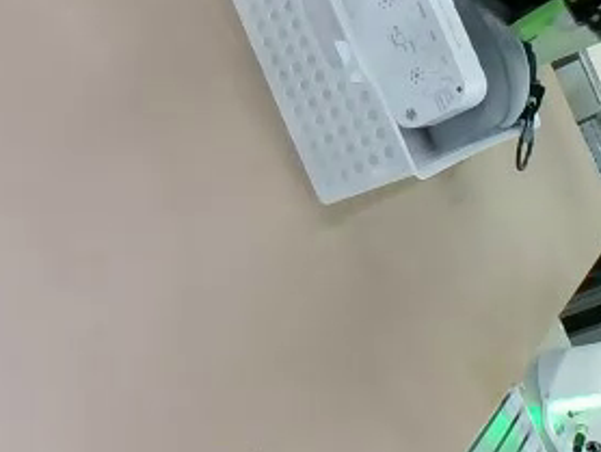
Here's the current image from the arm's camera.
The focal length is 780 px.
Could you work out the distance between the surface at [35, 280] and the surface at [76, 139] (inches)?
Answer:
3.0
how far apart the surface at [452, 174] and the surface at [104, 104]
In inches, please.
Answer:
14.5
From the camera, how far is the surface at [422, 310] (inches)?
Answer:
21.5
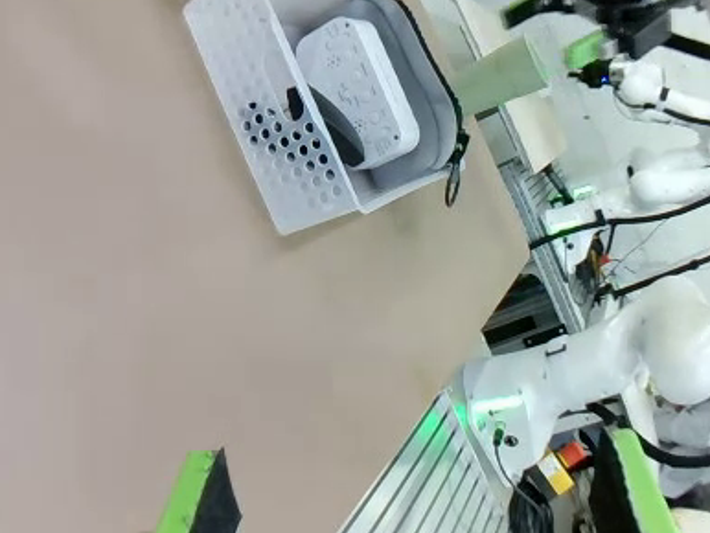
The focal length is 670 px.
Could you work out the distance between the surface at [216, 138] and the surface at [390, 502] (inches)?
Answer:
19.2
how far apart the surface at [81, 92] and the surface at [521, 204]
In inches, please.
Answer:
77.0
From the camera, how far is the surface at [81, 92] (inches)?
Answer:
14.3
